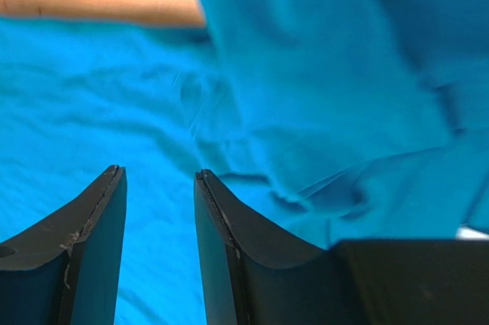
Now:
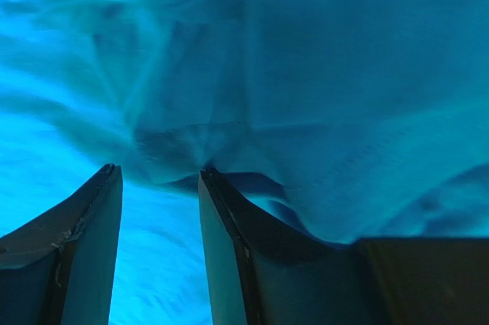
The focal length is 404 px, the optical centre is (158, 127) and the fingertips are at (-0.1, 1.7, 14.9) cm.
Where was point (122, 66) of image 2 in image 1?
[192, 104]
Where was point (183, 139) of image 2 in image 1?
[221, 149]
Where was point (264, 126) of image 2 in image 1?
[246, 131]
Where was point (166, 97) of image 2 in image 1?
[212, 122]
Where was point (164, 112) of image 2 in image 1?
[211, 131]
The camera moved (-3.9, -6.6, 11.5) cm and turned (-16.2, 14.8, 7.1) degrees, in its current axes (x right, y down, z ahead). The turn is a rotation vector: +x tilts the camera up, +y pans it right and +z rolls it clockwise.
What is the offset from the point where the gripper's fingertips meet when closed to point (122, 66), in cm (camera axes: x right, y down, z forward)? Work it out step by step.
Match in image 1: (192, 104)
Lens distortion: small
With the camera's turn undone = (192, 104) rotated by (16.2, -14.8, -7.1) degrees = (74, -15)
Disparity in y = -15 - 66 = -81 px
Pixels from centre = -15 - 127 = -142 px
Depth = (focal length * move down - pixels from centre * move ahead) / disparity = (404 * (-6.6) - (-142) * 11.5) / (-81) = (-2666.4 - (-1633)) / (-81) = -1033.4 / (-81) = 12.8 cm
Right of the camera = (x - centre x) * depth / focal length = (122 - 158) * 12.8 / 404 = -1.1 cm
Down from the camera = (y - centre y) * depth / focal length = (66 - 127) * 12.8 / 404 = -1.9 cm
Offset = (right, down, depth) - fingertips = (-1.1, -1.9, 12.8) - (-0.1, 1.7, 14.9) = (-1.0, -3.6, -2.1) cm
Would the fingertips close on that exact spot? no
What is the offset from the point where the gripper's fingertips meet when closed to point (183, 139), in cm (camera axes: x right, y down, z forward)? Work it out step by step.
Match in image 1: (221, 149)
Lens distortion: small
With the camera's turn undone = (221, 149) rotated by (16.2, -14.8, -7.1) degrees = (111, 31)
Disparity in y = 31 - 139 = -108 px
Pixels from centre = 31 - 127 = -96 px
Depth = (focal length * move down - pixels from centre * move ahead) / disparity = (404 * (-6.6) - (-96) * 11.5) / (-108) = (-2666.4 - (-1104)) / (-108) = -1562.4 / (-108) = 14.5 cm
Right of the camera = (x - centre x) * depth / focal length = (183 - 158) * 14.5 / 404 = 0.9 cm
Down from the camera = (y - centre y) * depth / focal length = (139 - 127) * 14.5 / 404 = 0.4 cm
Offset = (right, down, depth) - fingertips = (0.9, 0.4, 14.5) - (-0.1, 1.7, 14.9) = (1.0, -1.3, -0.4) cm
Would the fingertips close on that exact spot? maybe
